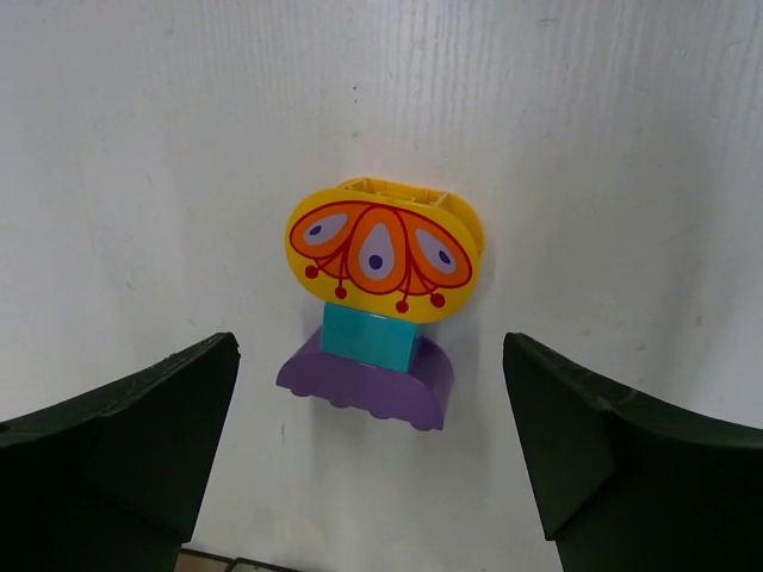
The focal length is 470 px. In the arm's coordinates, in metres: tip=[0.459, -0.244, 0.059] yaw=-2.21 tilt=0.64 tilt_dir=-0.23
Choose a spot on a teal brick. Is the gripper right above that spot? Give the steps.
Teal brick: at (355, 334)
Going straight down, the gripper lands at: (373, 335)
Error right in the picture: about -0.006 m
Error up in the picture: about -0.001 m
Picture right, in the arm's axes = (cos(yaw), sin(yaw)) = (cos(-2.21), sin(-2.21)) = (-0.597, -0.803)
Picture up, in the arm's axes = (-sin(yaw), cos(yaw)) = (0.803, -0.597)
Move = error right * picture right + error up * picture up = -0.006 * (-0.597, -0.803) + (-0.001) * (0.803, -0.597) = (0.003, 0.005) m
Goal = tip + move = (0.459, -0.244) + (0.003, 0.005) = (0.462, -0.239) m
Distance to move = sqrt(0.003^2 + 0.005^2) = 0.006 m
Lined up (within 0.02 m)? 0.006 < 0.02, so yes
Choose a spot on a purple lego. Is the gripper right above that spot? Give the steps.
Purple lego: at (414, 396)
Going straight down, the gripper lands at: (373, 335)
Error right in the picture: about 0.014 m
Error up in the picture: about -0.022 m
Picture right, in the arm's axes = (cos(yaw), sin(yaw)) = (cos(-2.21), sin(-2.21)) = (-0.597, -0.803)
Picture up, in the arm's axes = (-sin(yaw), cos(yaw)) = (0.803, -0.597)
Move = error right * picture right + error up * picture up = 0.014 * (-0.597, -0.803) + (-0.022) * (0.803, -0.597) = (-0.026, 0.002) m
Goal = tip + move = (0.459, -0.244) + (-0.026, 0.002) = (0.433, -0.242) m
Distance to move = sqrt((-0.026)^2 + 0.002^2) = 0.026 m
Lined up (within 0.02 m)? 0.026 >= 0.02, so no
